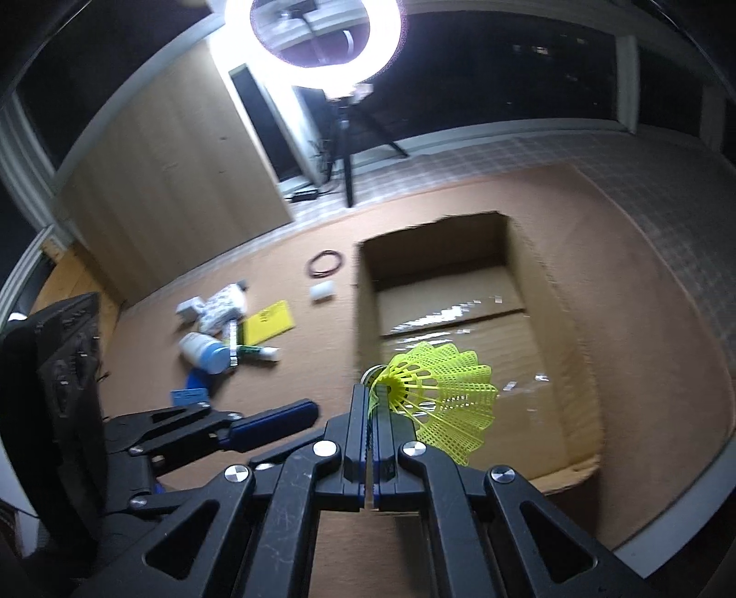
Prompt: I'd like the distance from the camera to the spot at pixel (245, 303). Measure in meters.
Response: 0.411 m

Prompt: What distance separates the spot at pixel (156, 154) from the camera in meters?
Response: 0.361 m

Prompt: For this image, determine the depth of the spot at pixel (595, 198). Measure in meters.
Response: 0.313 m

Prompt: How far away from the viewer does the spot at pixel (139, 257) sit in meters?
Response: 0.511 m

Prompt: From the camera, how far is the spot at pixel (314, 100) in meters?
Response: 0.419 m

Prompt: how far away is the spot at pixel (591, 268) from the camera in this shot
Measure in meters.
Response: 0.262 m

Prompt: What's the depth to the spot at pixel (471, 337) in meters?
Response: 0.268 m

